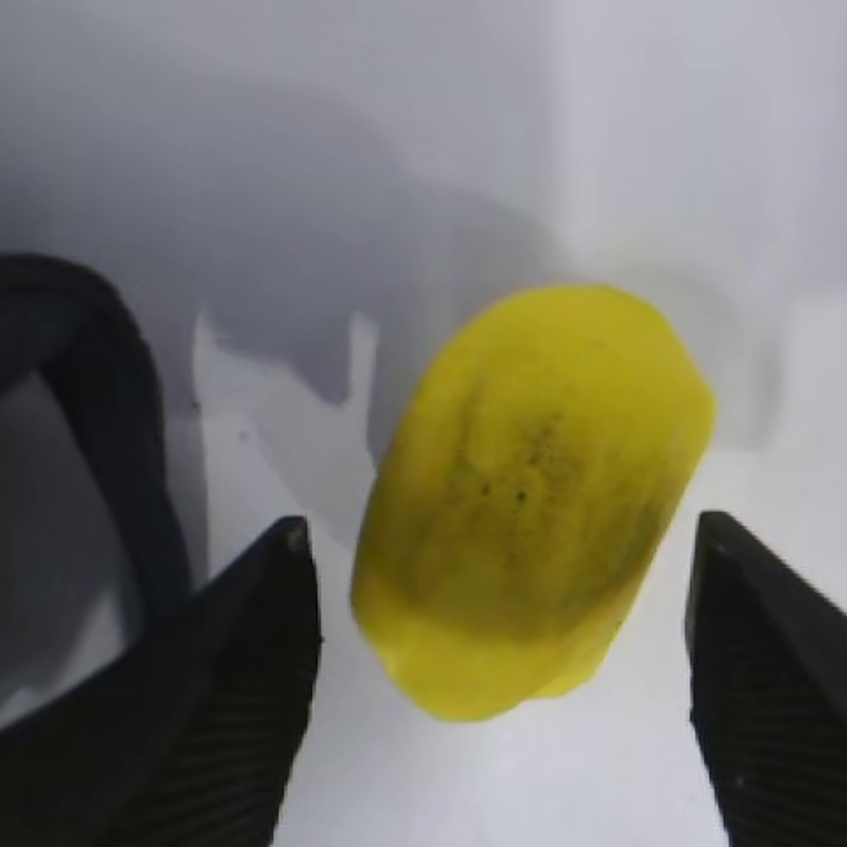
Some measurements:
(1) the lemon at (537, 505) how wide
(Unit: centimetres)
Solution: Maybe 4.0 cm.
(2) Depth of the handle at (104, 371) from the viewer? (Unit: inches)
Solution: It's about 6.2 in away.
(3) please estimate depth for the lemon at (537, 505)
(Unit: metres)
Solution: Depth: 0.111 m.
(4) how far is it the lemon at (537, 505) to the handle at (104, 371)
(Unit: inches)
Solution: 3.6 in or so.
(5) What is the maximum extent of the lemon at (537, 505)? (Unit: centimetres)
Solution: My estimate is 6.7 cm.
